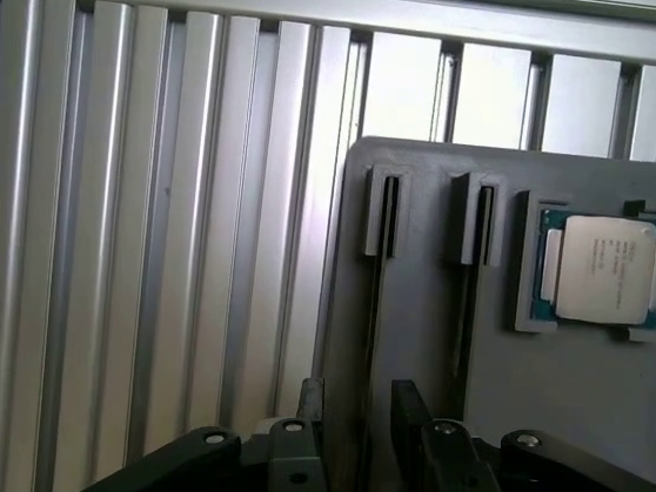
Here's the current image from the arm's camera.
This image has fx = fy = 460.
distance camera the surface at 303,78

0.204 meters

What's the depth of the processor chip seen at 603,270 in this frame?

0.184 meters

What's the range from the camera to the thin dark strip seen at 373,327?

0.196 meters

Could you estimate how far the grey holder block seen at 557,385 is from the camera?

0.198 meters

How far does the camera sit from the surface at 189,155?

0.204 meters

Give me the depth of the surface at 524,118.

0.207 meters

